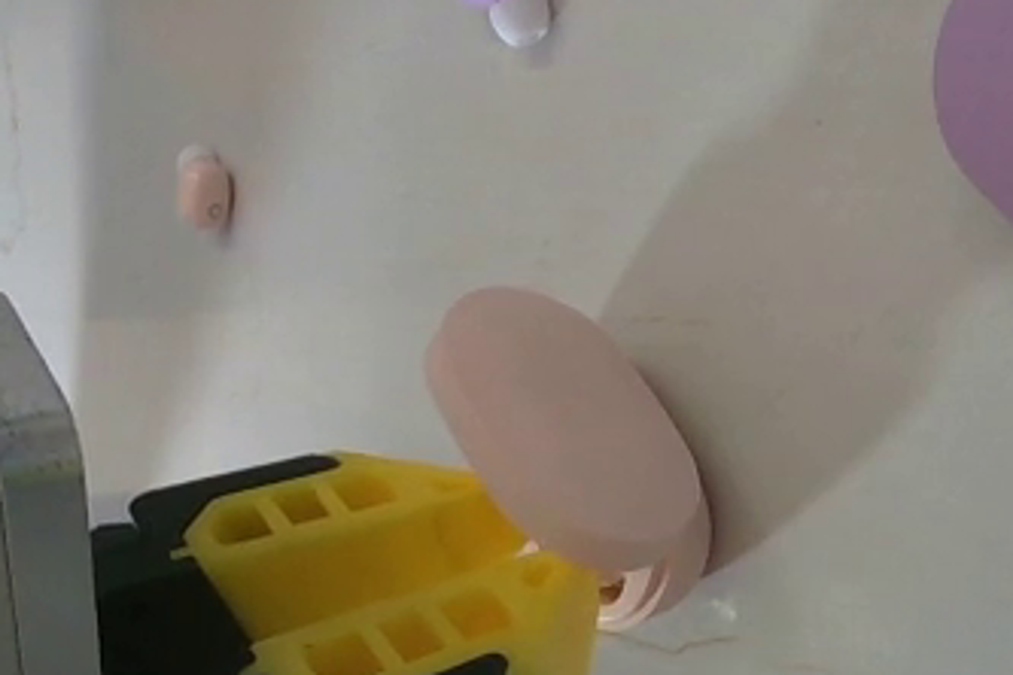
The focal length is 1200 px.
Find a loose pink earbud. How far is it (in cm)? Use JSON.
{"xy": [202, 186], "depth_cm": 35.9}
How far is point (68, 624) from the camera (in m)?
0.142
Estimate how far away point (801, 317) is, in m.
0.209
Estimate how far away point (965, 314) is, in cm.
18.5
